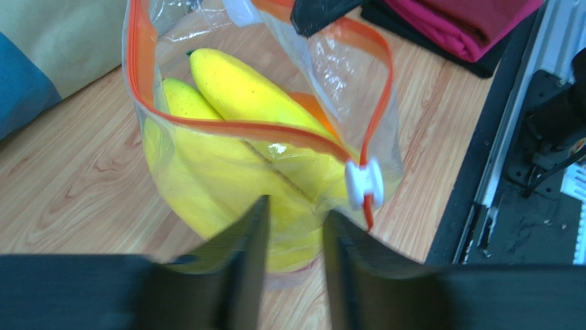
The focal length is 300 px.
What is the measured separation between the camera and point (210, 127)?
0.452ft

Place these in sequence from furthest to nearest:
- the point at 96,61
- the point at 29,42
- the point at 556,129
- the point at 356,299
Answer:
the point at 556,129
the point at 96,61
the point at 29,42
the point at 356,299

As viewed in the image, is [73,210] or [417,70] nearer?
[73,210]

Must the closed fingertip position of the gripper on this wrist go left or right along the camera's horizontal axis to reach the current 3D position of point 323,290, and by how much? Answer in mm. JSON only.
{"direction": "right", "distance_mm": 28}

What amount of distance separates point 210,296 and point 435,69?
1.536ft

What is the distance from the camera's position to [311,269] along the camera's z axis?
316mm

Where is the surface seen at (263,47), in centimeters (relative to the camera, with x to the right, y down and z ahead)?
(-4.6, -16.8, 41.4)

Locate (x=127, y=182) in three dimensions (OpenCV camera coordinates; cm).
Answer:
(-18.9, 1.6, 33.0)

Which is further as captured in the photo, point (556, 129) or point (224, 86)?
point (556, 129)

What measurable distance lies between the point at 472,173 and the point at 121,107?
44.8 centimetres

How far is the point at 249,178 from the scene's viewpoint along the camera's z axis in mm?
145

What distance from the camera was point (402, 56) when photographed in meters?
0.432

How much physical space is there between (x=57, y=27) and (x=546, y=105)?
0.566 m

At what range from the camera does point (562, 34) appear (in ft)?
1.578

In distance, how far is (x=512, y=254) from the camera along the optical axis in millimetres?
340

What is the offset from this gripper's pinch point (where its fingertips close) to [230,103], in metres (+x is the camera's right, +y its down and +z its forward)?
(-0.035, -0.053, 0.010)

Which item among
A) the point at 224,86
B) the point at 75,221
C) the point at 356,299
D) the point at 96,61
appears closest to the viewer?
the point at 356,299

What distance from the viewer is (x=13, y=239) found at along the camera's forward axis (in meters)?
0.298

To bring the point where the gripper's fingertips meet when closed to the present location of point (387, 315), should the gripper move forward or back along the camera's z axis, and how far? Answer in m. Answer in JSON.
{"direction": "back", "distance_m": 0.098}

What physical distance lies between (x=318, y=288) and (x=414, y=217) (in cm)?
14.0

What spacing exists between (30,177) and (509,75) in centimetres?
63.8

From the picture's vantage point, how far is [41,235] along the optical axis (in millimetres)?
302

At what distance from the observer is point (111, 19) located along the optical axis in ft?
1.077

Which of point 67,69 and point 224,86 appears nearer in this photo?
point 224,86

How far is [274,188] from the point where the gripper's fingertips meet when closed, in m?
0.015

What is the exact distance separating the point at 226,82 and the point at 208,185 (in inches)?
2.23

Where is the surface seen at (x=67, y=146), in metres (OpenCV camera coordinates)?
(-0.263, -0.024, 0.336)
